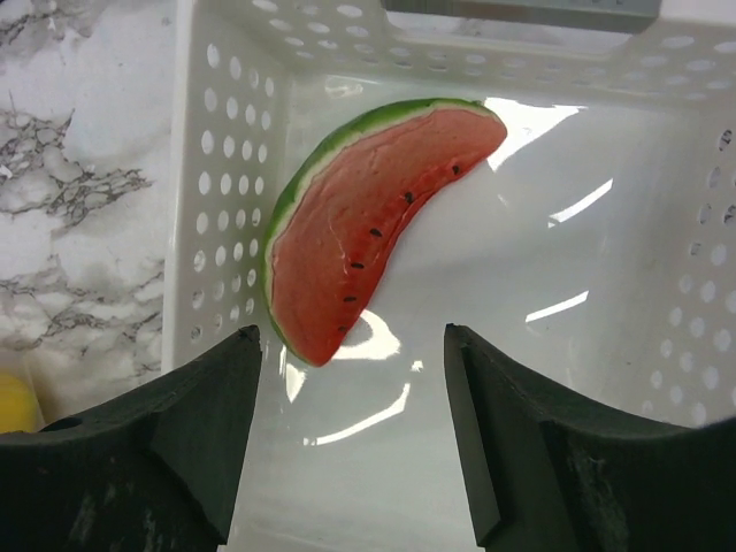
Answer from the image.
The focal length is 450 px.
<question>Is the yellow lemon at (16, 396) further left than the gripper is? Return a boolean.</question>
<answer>True</answer>
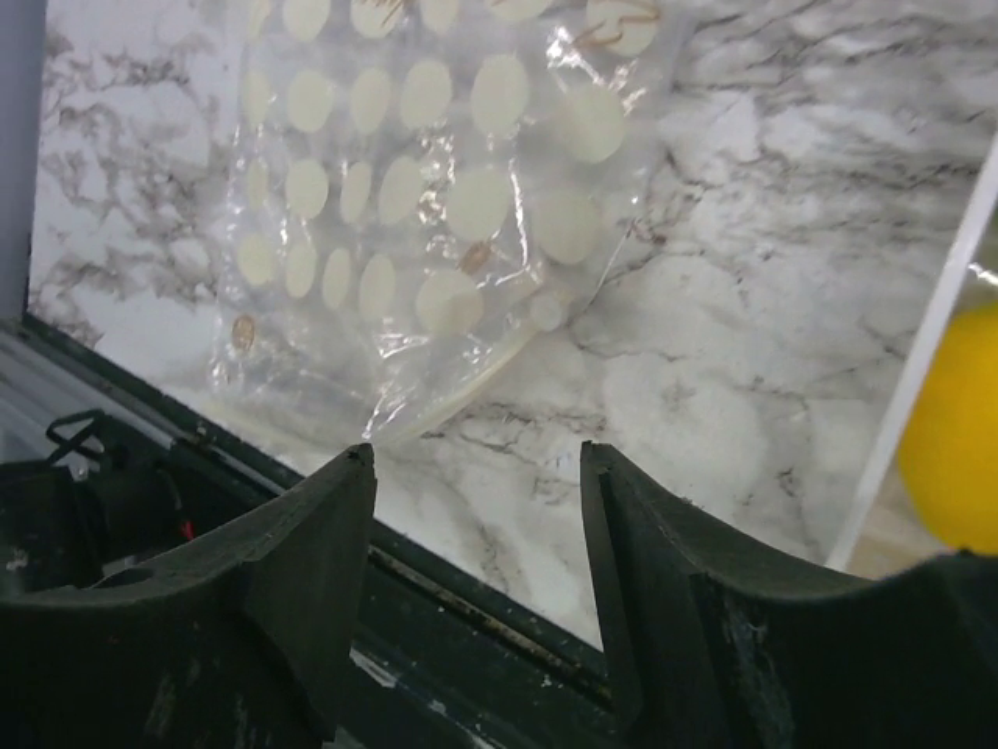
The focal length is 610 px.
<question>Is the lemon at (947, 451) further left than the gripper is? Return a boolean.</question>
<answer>False</answer>
